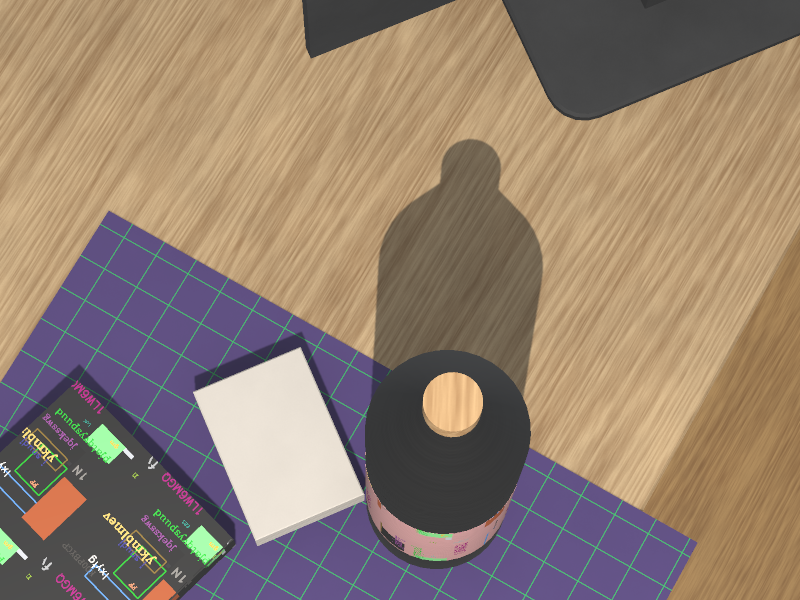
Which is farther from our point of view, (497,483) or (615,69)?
(615,69)

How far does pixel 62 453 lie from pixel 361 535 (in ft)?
0.63

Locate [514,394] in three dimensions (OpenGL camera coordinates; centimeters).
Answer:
(6.0, -5.0, -122.1)

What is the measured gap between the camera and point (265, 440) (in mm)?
1431

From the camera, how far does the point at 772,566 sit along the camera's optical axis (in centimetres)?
229.0

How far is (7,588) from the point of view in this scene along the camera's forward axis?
1408 millimetres

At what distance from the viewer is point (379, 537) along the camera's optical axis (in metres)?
1.43

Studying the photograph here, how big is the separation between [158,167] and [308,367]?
0.17 m

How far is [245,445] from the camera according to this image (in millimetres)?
1431

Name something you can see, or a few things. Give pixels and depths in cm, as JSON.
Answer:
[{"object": "bottle", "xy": [443, 456], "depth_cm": 117.9}]

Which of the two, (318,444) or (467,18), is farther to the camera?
(467,18)

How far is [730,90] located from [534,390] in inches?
9.46

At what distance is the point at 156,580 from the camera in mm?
1410

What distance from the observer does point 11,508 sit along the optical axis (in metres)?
1.42

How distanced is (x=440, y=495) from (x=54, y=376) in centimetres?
36.0

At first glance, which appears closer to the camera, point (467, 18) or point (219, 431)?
point (219, 431)

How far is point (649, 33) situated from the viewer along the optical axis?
59.72 inches

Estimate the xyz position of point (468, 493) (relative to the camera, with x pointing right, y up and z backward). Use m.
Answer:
(0.036, -0.101, -1.204)
